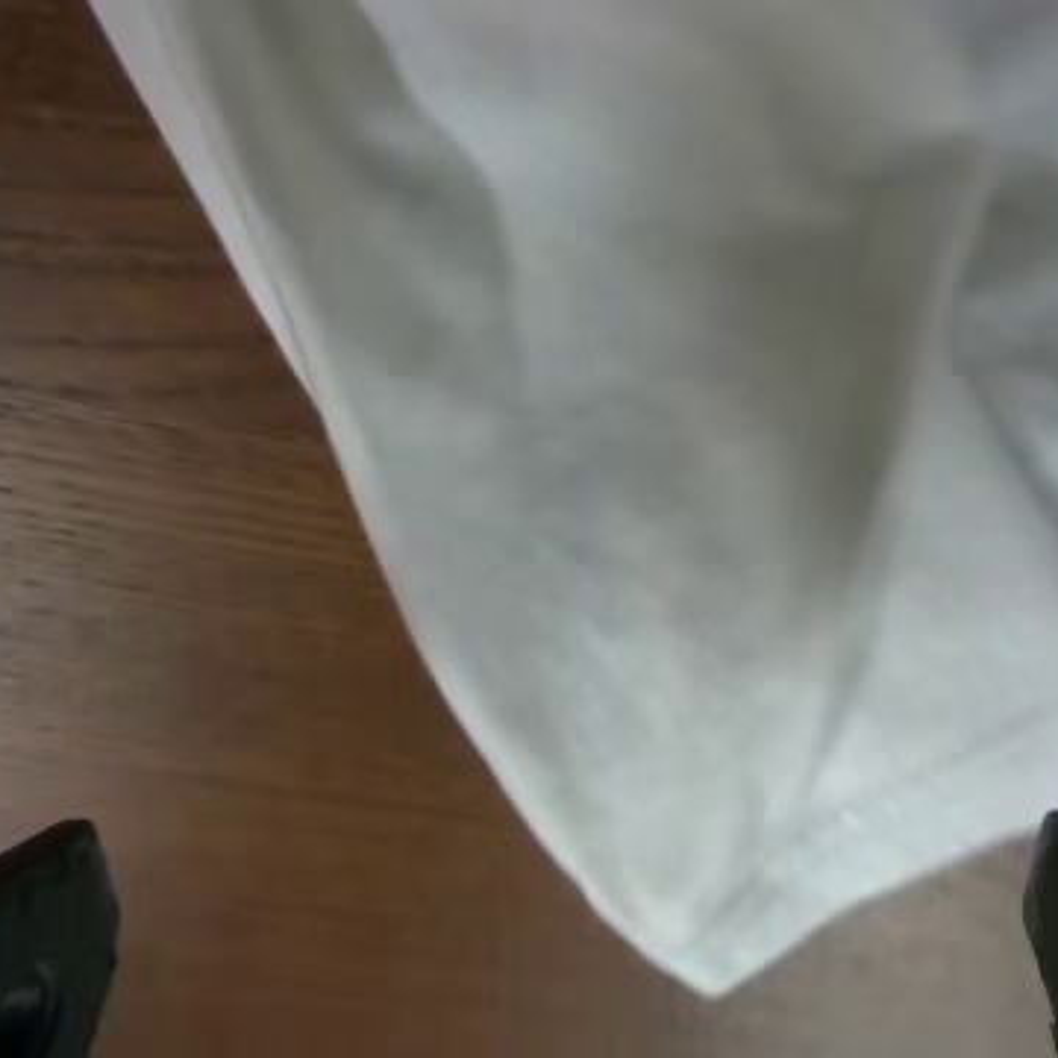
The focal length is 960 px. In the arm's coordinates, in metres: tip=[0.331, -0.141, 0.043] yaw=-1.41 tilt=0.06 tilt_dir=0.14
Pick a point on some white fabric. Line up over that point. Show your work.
White fabric: at (592, 216)
Where the gripper would land: (573, 639)
Offset right in the picture ≈ 0.001 m
Offset up in the picture ≈ 0.059 m
Picture right, in the arm's axes = (cos(yaw), sin(yaw)) = (cos(-1.41), sin(-1.41)) = (0.160, -0.987)
Picture up, in the arm's axes = (-sin(yaw), cos(yaw)) = (0.987, 0.160)
Move = offset right * picture right + offset up * picture up = 0.001 * (0.160, -0.987) + 0.059 * (0.987, 0.160) = (0.058, 0.008) m
Goal = tip + move = (0.331, -0.141) + (0.058, 0.008) = (0.389, -0.133) m
Length of the move = sqrt(0.058^2 + 0.008^2) = 0.059 m
Lined up to begin with (within 0.02 m)? 0.059 >= 0.02, so no
